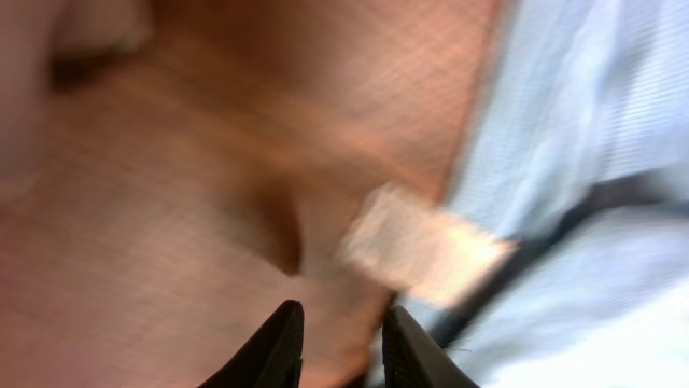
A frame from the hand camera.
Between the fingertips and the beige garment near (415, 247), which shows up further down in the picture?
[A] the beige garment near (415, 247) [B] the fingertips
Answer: [B] the fingertips
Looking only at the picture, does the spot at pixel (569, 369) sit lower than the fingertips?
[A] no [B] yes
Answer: [B] yes
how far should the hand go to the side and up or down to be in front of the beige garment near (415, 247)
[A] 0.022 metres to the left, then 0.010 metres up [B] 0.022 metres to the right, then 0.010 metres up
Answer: [B] 0.022 metres to the right, then 0.010 metres up
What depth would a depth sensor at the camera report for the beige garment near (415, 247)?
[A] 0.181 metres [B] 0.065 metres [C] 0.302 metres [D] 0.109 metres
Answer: [D] 0.109 metres
